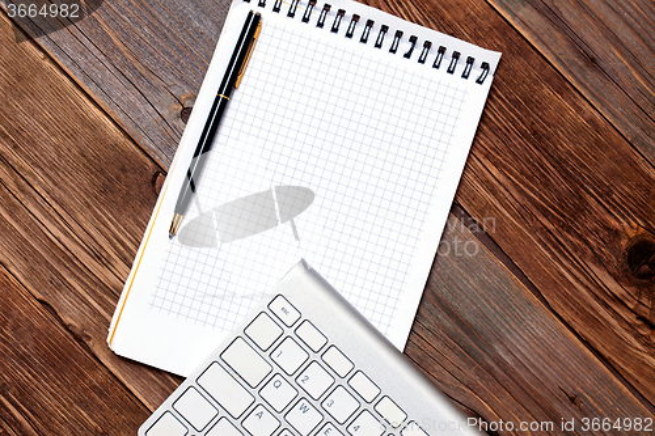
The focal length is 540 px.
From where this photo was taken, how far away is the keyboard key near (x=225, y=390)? 25.9 centimetres
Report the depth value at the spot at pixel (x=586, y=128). 31.0 centimetres
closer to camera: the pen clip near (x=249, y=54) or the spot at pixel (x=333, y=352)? the spot at pixel (x=333, y=352)
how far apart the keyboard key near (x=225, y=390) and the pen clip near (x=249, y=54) 18.1 centimetres
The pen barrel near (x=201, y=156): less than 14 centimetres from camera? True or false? false
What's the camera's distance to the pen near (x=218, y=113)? 29.6 centimetres
